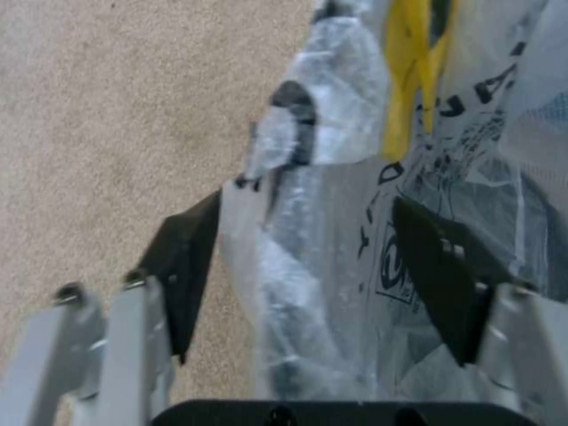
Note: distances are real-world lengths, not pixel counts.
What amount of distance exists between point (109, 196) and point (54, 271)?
103 mm

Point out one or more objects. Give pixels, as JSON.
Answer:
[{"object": "crinkled clear liner", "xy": [308, 284]}]

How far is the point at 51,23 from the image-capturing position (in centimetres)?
43.2

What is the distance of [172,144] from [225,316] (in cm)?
17.5

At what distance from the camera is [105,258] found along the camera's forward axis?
1.184 feet

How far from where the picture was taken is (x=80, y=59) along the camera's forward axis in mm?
412

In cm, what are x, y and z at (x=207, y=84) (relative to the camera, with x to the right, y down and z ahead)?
(-9.4, -12.5, 36.5)

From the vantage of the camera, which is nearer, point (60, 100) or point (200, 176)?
point (200, 176)

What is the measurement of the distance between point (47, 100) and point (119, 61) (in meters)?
0.119

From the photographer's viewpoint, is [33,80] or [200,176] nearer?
[200,176]

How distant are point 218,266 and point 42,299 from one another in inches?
9.53

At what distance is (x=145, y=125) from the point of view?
1.234 feet

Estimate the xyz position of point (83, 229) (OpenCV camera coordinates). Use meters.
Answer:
(-0.259, 0.015, 0.372)

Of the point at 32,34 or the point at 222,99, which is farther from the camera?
the point at 32,34

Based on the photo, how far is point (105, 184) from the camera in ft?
1.232

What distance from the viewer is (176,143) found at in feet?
1.190

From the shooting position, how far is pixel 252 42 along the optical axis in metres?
0.360

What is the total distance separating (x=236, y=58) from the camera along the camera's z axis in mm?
361
